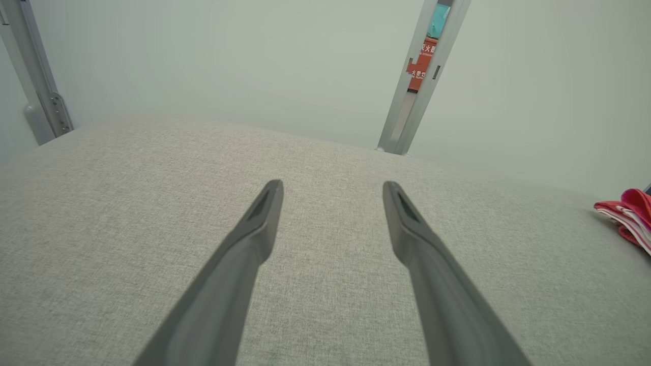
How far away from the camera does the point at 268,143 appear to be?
0.40 m

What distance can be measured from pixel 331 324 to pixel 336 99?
1.967 feet

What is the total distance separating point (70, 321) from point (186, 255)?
0.08 meters

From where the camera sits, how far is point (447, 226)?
0.953ft

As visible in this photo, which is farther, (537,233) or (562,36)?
(562,36)

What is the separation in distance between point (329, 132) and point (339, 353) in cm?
62.6

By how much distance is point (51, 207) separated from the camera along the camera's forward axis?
0.729 feet

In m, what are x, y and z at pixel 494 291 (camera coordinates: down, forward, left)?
(0.111, 0.229, -0.160)

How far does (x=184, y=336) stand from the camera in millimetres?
51

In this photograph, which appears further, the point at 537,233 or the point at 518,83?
the point at 518,83

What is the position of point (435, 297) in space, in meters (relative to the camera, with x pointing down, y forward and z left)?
(0.031, 0.062, -0.028)

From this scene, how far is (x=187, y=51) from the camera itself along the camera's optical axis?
2.081ft

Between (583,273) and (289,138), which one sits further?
(289,138)

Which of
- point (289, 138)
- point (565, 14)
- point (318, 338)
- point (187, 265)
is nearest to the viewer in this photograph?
point (318, 338)

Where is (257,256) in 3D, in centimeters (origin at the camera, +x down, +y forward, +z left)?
(2.5, 7.6, 2.1)

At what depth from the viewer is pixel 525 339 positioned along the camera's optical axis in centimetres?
19.7

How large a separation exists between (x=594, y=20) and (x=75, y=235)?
1.03 metres

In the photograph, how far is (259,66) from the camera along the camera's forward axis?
2.130ft

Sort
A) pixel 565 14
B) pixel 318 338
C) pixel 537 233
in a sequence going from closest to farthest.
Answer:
pixel 318 338, pixel 537 233, pixel 565 14

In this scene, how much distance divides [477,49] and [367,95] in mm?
289

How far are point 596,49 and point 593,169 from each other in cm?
41.4

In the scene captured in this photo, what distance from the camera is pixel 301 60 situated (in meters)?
0.64

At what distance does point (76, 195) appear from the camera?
0.781ft
